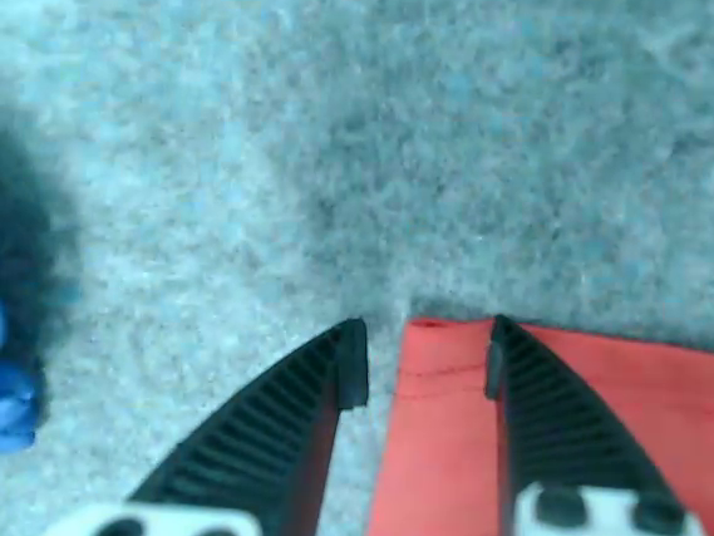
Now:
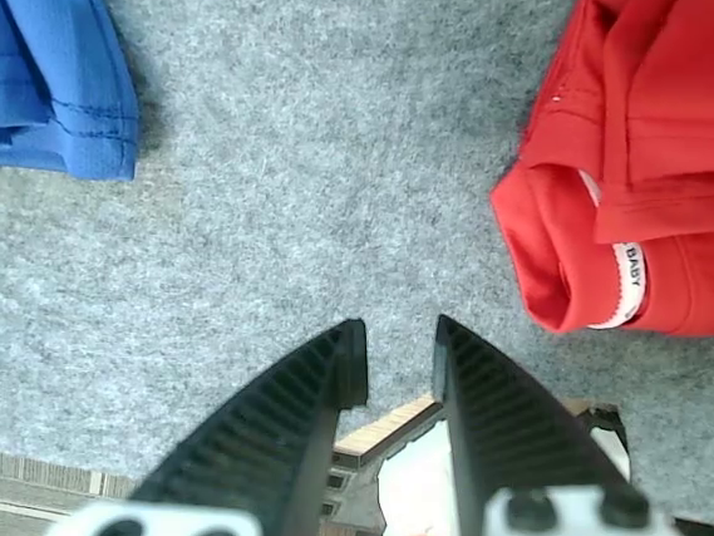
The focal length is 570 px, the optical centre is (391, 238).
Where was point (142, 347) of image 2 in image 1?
out of view
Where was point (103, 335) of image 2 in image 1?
out of view
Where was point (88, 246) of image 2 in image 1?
out of view
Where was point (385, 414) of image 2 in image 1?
out of view
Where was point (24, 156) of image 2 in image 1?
out of view
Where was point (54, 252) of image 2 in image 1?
out of view
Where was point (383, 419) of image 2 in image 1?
out of view
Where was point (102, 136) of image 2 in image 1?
out of view
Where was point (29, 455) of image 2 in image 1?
out of view
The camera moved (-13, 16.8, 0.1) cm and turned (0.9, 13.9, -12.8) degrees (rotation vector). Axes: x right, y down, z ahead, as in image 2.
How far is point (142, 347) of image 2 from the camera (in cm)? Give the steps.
Match in image 1: out of view, so can't triangulate
Depth: about 17.1 cm
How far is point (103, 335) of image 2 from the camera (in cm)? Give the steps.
Match in image 1: out of view, so can't triangulate
Depth: about 16.7 cm
